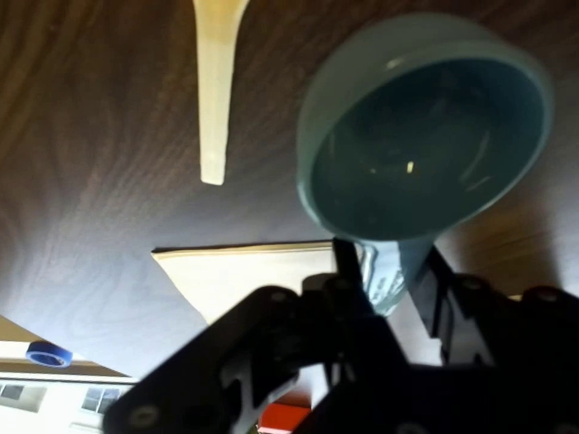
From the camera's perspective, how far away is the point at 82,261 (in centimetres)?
29.5

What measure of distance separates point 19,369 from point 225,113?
1.285 meters

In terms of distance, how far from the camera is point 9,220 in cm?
26.2

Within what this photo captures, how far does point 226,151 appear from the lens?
199mm

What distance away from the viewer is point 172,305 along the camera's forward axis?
0.338 metres

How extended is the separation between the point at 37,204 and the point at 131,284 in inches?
3.65

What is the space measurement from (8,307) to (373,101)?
14.61 inches

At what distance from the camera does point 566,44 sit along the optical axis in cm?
14.4

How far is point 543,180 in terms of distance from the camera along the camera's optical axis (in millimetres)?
195

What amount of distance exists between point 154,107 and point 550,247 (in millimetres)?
211

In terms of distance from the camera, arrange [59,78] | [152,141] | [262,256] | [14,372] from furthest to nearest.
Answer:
[14,372]
[262,256]
[152,141]
[59,78]

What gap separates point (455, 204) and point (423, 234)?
0.041 ft

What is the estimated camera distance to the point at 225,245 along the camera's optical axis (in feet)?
0.860

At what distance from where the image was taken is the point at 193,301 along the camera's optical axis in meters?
0.326

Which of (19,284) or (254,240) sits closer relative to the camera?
(254,240)

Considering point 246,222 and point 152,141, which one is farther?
point 246,222

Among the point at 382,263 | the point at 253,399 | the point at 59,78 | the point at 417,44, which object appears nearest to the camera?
the point at 417,44

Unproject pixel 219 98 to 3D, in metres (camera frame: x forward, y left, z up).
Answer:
(0.166, 0.026, 0.044)

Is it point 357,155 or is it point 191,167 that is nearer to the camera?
point 357,155

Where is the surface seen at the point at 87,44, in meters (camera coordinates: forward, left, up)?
(0.162, 0.073, 0.062)

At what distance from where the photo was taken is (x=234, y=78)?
0.550ft

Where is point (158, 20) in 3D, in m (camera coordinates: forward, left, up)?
(0.152, 0.045, 0.067)

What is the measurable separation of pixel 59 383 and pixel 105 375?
0.185 meters
